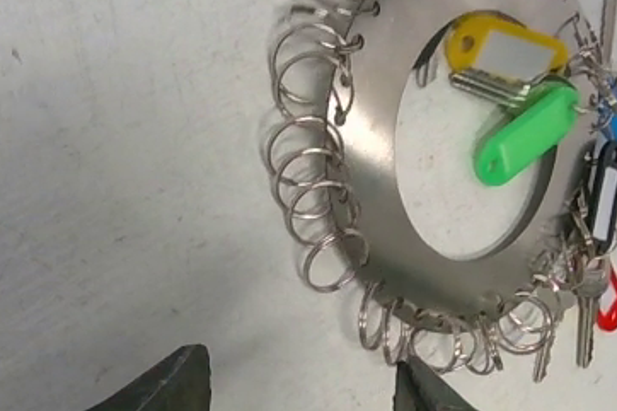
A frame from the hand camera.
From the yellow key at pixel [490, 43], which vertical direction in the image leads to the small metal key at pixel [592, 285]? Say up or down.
down
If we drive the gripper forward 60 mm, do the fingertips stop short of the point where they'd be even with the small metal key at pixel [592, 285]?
yes
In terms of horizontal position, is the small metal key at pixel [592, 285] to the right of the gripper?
yes
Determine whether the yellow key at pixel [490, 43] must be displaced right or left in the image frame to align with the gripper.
left
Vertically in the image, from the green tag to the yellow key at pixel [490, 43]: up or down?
up
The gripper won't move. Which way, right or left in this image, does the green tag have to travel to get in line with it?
left
